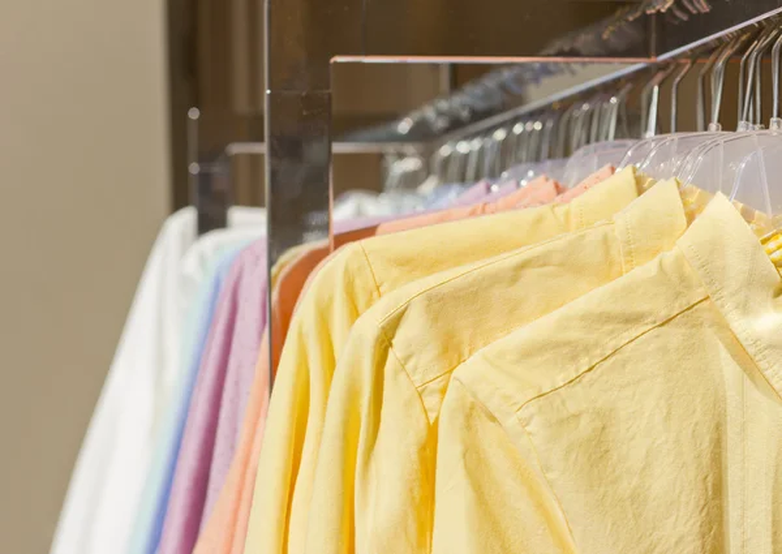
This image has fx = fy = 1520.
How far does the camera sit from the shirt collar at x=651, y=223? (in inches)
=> 34.2 in
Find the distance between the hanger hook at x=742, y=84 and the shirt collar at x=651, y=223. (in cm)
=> 17.6 cm
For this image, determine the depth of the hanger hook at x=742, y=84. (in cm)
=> 99.3 cm
